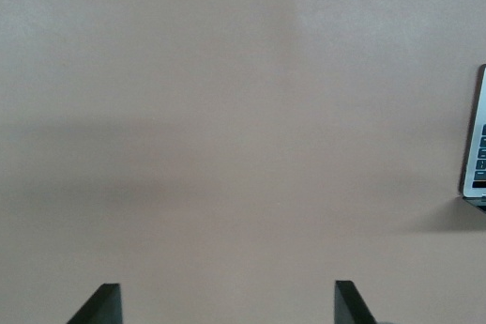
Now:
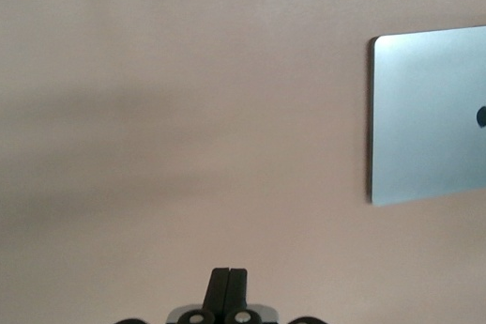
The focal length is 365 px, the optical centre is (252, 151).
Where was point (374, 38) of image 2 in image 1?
[485, 65]
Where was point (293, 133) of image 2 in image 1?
[411, 128]
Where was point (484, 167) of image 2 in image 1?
out of view
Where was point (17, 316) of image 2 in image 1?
[179, 239]
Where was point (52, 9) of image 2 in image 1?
[264, 16]
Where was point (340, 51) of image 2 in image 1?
[457, 70]
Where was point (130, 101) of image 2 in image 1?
[300, 87]
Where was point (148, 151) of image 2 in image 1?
[304, 126]
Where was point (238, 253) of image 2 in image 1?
[351, 218]
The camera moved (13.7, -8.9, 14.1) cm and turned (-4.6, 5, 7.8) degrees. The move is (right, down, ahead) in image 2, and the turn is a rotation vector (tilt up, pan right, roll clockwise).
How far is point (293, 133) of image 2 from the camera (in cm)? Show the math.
In image 1: (411, 128)
Lens distortion: small
With the camera's turn undone = (411, 128) rotated by (4.6, -5, -7.8) degrees = (370, 81)
Shift in x = 370 - 293 = 77 px
Pixels from centre = 370 - 252 = 118 px
Depth = (focal length · move right - pixels from centre · move ahead) / shift = (365 · 13.7 - 118 · 14.1) / 77 = (5000.5 - 1663.8) / 77 = 3336.7 / 77 = 43.3 cm
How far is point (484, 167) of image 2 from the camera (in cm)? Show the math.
In image 1: out of view, so can't triangulate
Estimated depth ≈ 48.4 cm
